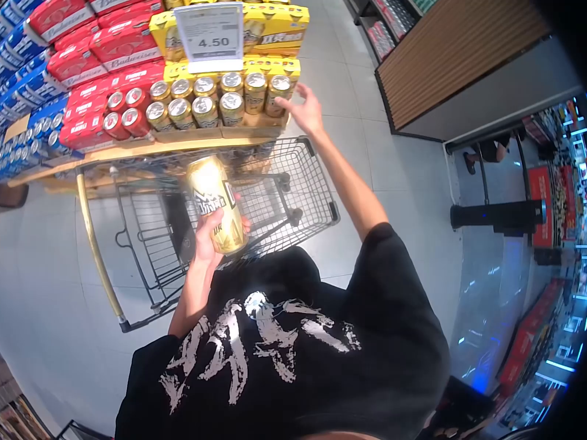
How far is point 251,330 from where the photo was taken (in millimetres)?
325

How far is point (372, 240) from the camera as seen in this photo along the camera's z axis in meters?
0.39

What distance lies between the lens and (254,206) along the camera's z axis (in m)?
1.03

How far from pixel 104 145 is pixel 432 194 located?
215.9cm

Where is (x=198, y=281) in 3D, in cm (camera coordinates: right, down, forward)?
(-17.3, 11.4, 37.6)

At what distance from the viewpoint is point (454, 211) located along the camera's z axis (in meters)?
1.67

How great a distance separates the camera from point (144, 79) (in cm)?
44.3

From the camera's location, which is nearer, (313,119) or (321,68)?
(313,119)

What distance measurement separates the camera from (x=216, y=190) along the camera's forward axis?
34.0 centimetres

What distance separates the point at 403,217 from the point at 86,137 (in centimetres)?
210.1

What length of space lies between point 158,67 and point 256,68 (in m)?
0.29

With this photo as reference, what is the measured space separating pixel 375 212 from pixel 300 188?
2.098ft

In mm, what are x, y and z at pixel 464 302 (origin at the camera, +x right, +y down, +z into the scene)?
(1815, 836, 1726)

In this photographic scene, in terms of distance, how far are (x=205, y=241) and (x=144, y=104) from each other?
44.8 cm

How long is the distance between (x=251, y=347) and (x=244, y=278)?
0.27m

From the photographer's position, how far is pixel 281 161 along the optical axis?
1.01m

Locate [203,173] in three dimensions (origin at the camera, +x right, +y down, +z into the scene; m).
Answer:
(-0.140, -0.074, 0.326)

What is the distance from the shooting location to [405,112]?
4.376 ft

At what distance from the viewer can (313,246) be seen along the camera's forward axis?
154.1cm
